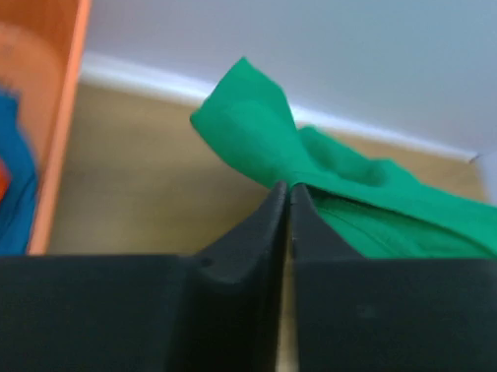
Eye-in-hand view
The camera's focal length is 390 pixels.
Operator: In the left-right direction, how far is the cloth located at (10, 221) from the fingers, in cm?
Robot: For the cloth located at (10, 221): 27.4 cm to the left.
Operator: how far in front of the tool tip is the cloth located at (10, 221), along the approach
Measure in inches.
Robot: 3.6 in from the fingertips.
